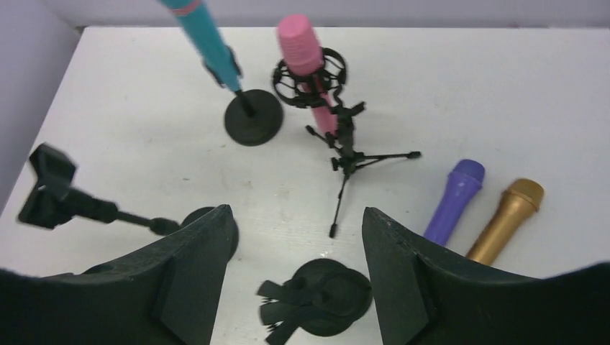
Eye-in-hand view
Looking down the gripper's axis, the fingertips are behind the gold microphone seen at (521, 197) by 167 millimetres.
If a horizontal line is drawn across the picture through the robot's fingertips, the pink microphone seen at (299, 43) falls above it.
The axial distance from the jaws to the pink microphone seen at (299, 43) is 237 millimetres.
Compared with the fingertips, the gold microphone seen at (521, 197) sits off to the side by 308 millimetres right.
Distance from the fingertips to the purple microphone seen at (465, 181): 388 millimetres.
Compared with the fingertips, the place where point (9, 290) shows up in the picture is lower.
